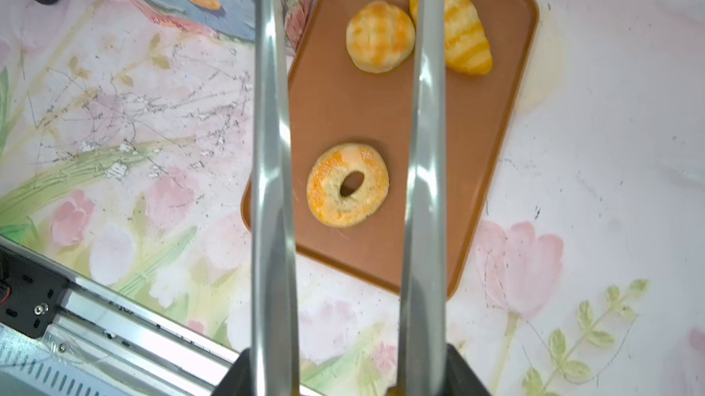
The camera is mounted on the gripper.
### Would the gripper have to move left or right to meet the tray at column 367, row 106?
Right.

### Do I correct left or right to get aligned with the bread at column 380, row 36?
Right.

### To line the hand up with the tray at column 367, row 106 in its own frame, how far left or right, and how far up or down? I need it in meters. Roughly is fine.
0.03m right, 0.03m down.

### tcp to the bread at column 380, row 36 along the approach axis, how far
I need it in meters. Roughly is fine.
0.34m.

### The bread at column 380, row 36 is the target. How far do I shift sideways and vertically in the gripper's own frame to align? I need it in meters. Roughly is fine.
0.04m right, 0.04m up.

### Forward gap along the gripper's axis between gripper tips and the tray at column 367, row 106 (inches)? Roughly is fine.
14in.

